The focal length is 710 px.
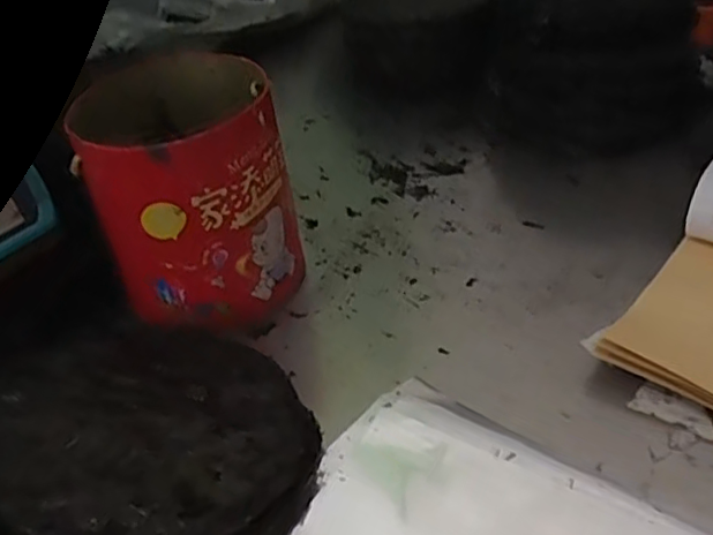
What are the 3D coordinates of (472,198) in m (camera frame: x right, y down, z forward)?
(0.119, -0.070, 0.723)

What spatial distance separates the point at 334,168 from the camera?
80.6 cm

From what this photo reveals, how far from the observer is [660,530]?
0.408 m

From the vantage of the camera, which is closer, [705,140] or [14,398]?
[14,398]

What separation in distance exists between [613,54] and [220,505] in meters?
0.585

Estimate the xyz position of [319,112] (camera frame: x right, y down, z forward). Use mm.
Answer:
(-50, -207, 942)

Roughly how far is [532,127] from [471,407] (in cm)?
38.1

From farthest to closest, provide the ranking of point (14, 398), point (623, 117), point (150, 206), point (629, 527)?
point (623, 117), point (150, 206), point (14, 398), point (629, 527)

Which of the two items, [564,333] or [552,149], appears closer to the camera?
[564,333]

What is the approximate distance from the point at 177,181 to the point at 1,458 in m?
0.214

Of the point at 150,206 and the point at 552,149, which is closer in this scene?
the point at 150,206

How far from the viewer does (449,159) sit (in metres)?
0.795

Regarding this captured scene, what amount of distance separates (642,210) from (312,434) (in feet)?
1.440

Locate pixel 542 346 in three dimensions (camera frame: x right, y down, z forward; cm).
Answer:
(14.6, 6.2, 55.3)

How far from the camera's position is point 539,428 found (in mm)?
487

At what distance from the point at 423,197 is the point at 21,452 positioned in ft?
1.482

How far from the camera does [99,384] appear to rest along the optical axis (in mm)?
486

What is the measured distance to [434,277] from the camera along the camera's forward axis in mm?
636

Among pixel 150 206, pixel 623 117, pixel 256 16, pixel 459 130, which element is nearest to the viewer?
pixel 150 206

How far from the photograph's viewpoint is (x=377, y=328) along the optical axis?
1.937 feet

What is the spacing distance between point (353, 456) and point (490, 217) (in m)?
0.315

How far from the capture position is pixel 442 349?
56.2cm

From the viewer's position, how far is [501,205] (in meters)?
0.731
